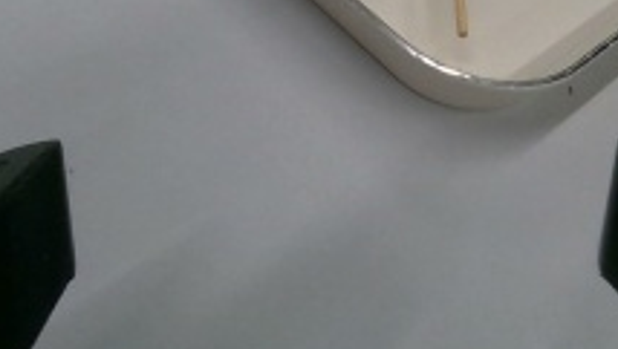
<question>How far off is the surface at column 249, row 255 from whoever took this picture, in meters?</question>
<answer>0.128 m from the camera.</answer>
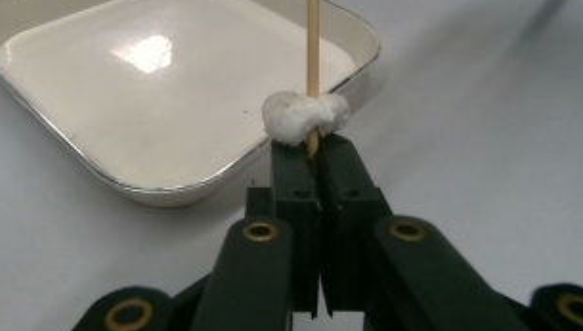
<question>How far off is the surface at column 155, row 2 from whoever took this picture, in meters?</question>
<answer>0.223 m from the camera.</answer>
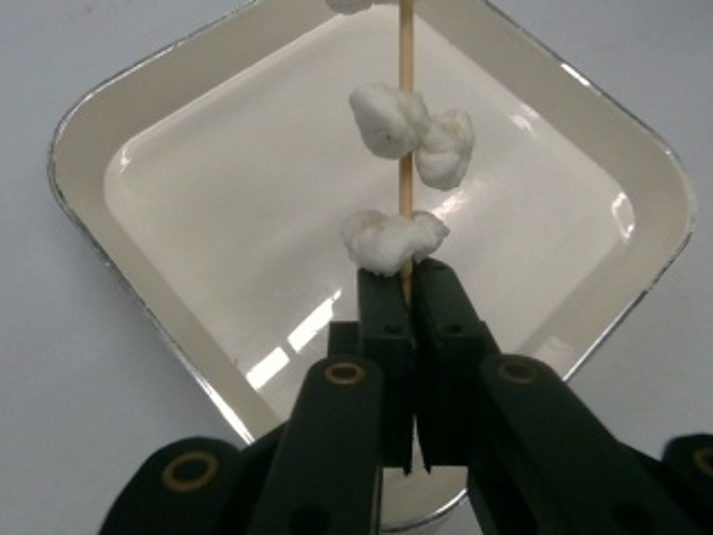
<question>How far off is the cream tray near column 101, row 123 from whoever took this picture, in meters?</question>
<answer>0.141 m from the camera.</answer>
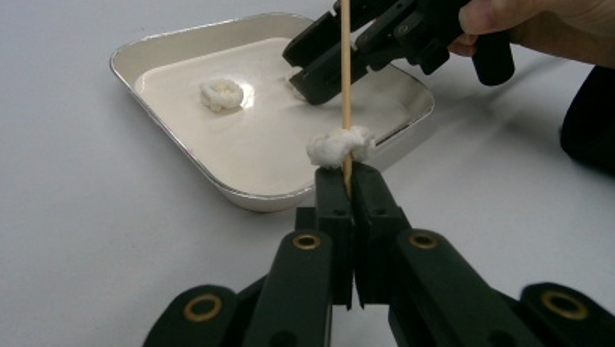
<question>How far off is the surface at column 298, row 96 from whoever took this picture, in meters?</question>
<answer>0.203 m from the camera.</answer>
